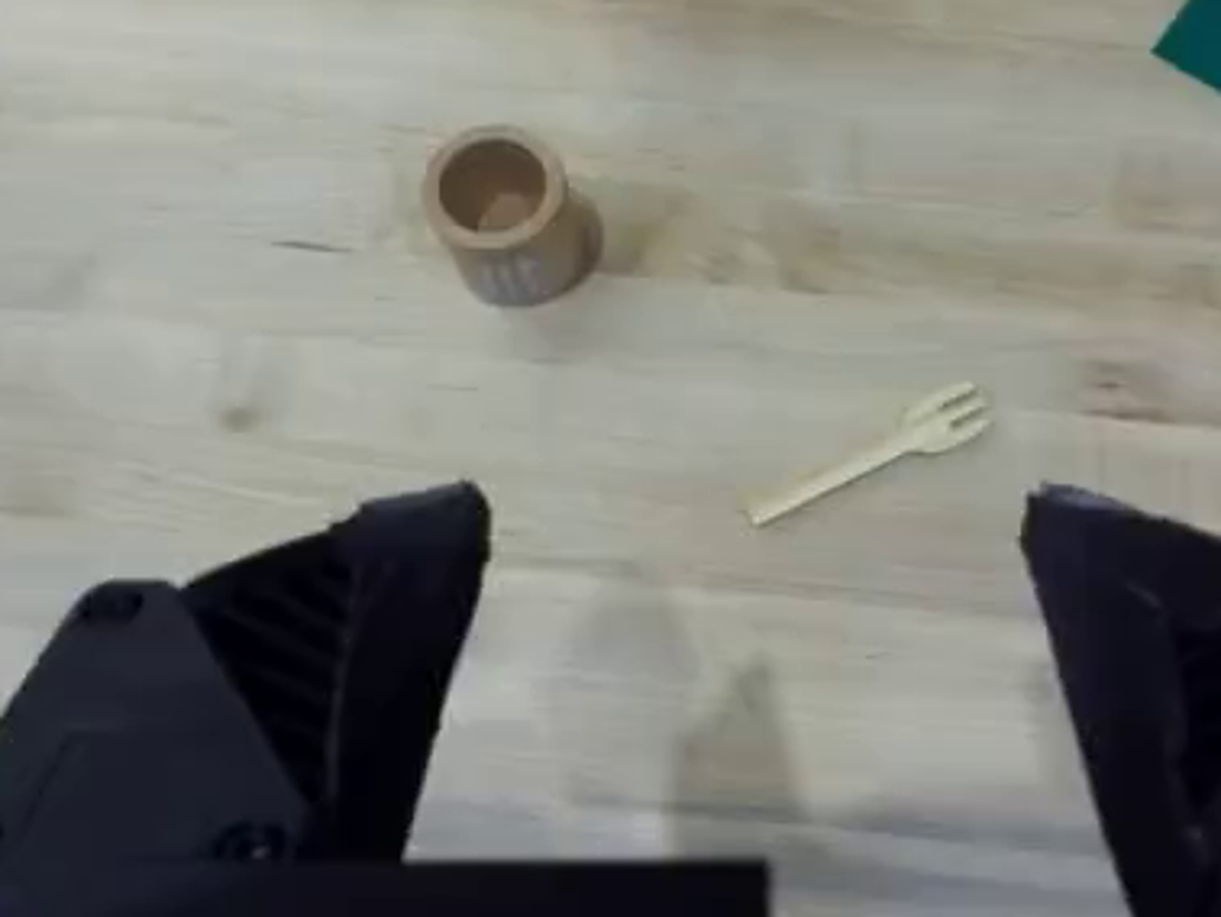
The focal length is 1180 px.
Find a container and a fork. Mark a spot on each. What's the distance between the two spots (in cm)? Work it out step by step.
Container: at (499, 208), depth ~ 51.1 cm
Fork: at (873, 460), depth ~ 49.5 cm
Offset across the image ~ 19.4 cm
Depth offset = 51.1 - 49.5 = 1.6 cm
Distance = sqrt(offset across the image**2 + depth offset**2) = sqrt(19.4**2 + 1.6**2) = 19.5 cm
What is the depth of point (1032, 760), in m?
0.462
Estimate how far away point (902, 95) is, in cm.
55.8
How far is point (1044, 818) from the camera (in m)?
0.455
